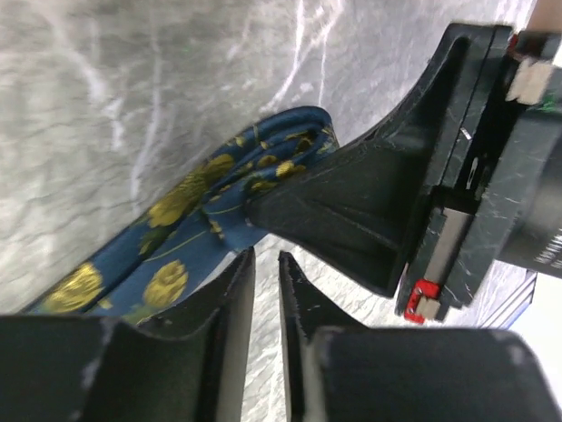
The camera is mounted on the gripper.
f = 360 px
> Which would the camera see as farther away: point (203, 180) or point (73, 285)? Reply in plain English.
It's point (203, 180).
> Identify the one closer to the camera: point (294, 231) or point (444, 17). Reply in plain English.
That's point (294, 231).
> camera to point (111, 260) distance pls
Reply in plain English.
0.161 m from the camera.
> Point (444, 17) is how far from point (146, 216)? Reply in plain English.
Approximately 0.251 m.
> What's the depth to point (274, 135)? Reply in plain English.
The camera is 0.194 m from point (274, 135).
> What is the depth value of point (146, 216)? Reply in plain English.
About 0.168 m.
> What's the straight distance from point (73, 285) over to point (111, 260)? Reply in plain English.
The distance is about 0.018 m.
